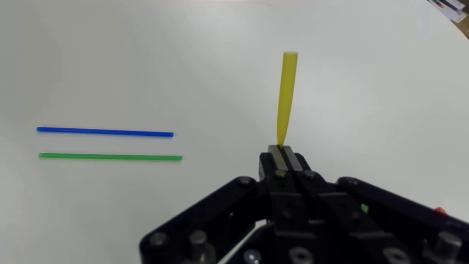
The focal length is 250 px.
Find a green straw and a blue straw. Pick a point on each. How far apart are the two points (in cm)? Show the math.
Green straw: at (110, 157), depth ~ 43.8 cm
Blue straw: at (105, 132), depth ~ 45.4 cm
Offset across the image ~ 4.6 cm
Depth offset = 45.4 - 43.8 = 1.6 cm
Total distance = sqrt(offset across the image**2 + depth offset**2) = sqrt(4.6**2 + 1.6**2) = 4.9 cm
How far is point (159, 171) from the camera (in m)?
0.430
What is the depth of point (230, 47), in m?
0.530
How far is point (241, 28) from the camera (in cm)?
54.9
